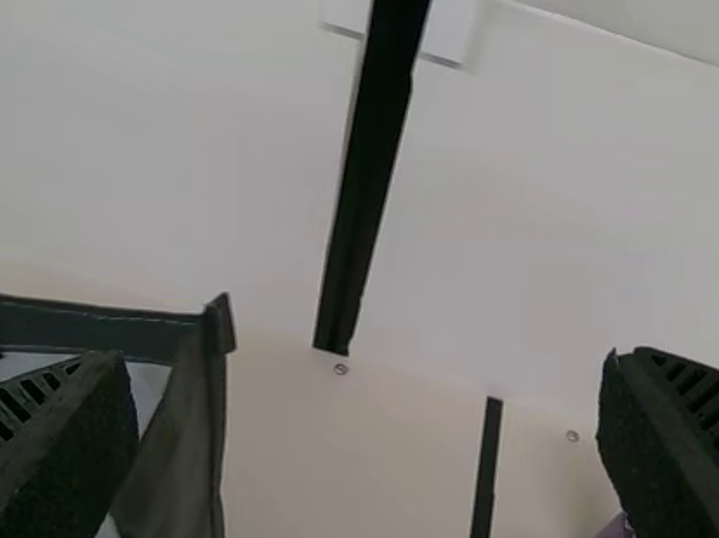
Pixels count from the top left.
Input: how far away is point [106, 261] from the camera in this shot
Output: approximately 28.0 inches
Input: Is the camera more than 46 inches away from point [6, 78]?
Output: no
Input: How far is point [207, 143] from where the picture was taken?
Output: approximately 23.1 inches
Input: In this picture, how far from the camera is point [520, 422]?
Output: approximately 27.6 inches
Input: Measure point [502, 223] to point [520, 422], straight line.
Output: approximately 9.7 inches
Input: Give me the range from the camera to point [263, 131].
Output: approximately 22.3 inches
